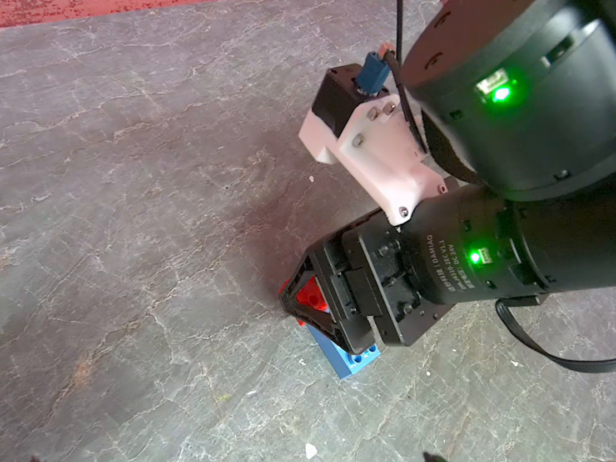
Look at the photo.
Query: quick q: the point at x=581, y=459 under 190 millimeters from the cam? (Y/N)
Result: N
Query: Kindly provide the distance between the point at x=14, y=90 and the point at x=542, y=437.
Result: about 54.8 centimeters
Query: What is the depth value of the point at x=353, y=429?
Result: about 28.2 centimeters
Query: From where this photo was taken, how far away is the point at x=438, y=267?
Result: about 20.7 centimeters
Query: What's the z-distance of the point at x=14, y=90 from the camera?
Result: about 31.4 centimeters
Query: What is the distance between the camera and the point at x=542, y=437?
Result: about 34.6 centimeters
